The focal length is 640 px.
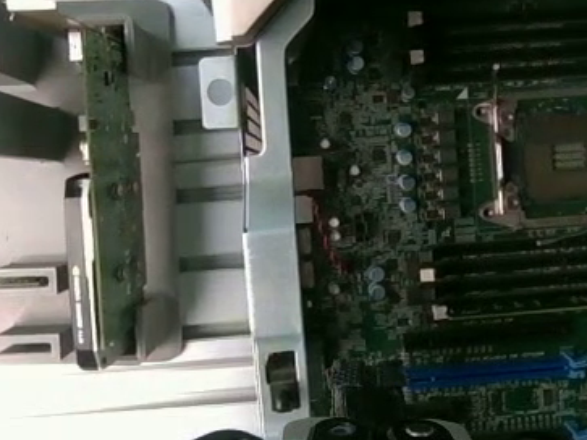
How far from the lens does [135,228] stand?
1.128 ft

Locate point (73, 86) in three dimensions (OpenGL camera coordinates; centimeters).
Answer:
(-12.5, 7.6, -36.7)

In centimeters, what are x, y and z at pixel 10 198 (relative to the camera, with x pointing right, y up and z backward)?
(-16.1, 1.3, -37.2)

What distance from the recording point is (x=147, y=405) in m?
0.383

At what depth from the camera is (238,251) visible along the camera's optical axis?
37.4 centimetres

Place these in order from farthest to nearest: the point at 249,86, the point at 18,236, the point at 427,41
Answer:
the point at 18,236, the point at 427,41, the point at 249,86

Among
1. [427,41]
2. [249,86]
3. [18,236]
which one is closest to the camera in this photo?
[249,86]

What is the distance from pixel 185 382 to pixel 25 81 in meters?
0.192

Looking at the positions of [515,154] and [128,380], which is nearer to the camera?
[515,154]

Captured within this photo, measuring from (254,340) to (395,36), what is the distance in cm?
20.5

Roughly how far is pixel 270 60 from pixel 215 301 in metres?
0.194

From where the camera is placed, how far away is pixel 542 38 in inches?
13.34

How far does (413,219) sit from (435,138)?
0.046m

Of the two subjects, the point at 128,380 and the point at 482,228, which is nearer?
the point at 482,228

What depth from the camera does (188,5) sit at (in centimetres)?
36.7

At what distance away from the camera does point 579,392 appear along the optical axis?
353 mm

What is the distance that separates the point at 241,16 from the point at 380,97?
6.13 inches

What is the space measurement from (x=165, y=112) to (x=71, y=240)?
4.13 inches

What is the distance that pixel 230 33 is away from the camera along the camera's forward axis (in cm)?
20.5

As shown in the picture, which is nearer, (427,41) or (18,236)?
(427,41)

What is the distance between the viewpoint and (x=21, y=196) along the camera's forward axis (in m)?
0.372

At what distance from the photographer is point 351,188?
350mm

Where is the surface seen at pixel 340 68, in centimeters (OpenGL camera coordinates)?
(2.6, 8.3, -34.6)
